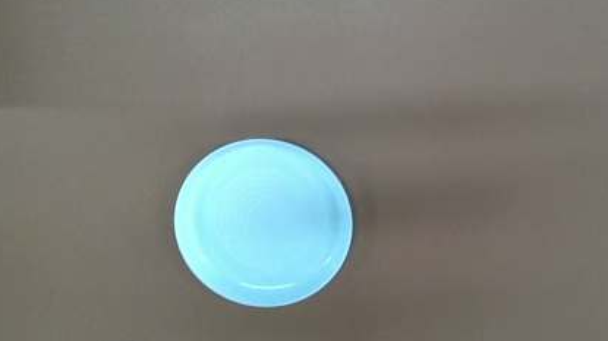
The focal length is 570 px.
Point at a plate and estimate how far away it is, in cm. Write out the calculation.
Pixel: (262, 224)
Edge pixels: (173, 223), (353, 223)
Apparent size = 353 - 173 = 180 px
Actual size ≈ 18.9 cm
Distance = focal length * actual size / apparent size = 570 * 18.9 / 180 = 59.9 cm
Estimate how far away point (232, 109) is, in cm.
58.4
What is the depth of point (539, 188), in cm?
60.0
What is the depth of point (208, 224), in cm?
60.6
